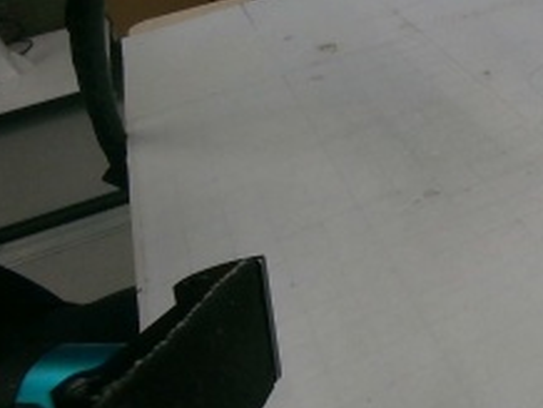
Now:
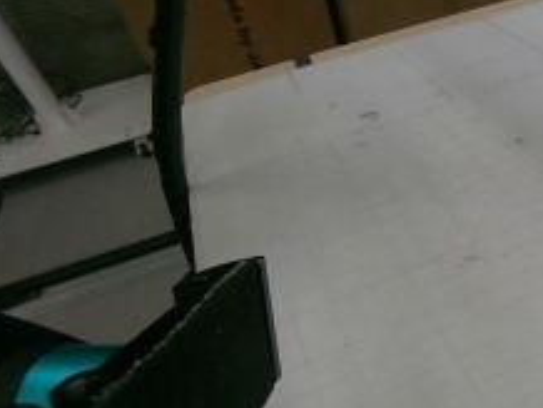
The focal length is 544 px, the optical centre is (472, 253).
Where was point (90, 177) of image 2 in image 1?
[47, 129]
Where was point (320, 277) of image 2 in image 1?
[266, 214]
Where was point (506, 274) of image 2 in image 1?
[468, 210]
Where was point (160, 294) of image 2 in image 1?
[124, 250]
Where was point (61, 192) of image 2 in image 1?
[15, 145]
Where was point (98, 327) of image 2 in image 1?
[59, 284]
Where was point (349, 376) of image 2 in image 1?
[294, 317]
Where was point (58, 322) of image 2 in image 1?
[16, 279]
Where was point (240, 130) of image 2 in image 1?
[187, 63]
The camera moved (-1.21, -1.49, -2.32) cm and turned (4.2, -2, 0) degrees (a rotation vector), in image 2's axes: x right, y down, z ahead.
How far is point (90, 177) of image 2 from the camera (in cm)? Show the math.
Match in image 1: (47, 129)
Lens distortion: too large to triangulate
Depth by eye ≈ 184.1 cm
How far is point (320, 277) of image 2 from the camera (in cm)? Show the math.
Match in image 1: (266, 214)
Lens distortion: small
With the camera's turn undone = (266, 214) rotated by (-4.2, 2, 0) degrees = (288, 254)
Shift in x = 288 - 320 = -32 px
Pixels from centre = 288 - 472 = -184 px
Depth = (focal length × move right - pixels from centre × move ahead) / shift = (544 × (-1.21) - (-184) × (-2.32)) / (-32) = (-658.24 - 426.88) / (-32) = -1085.12 / (-32) = 33.9 cm
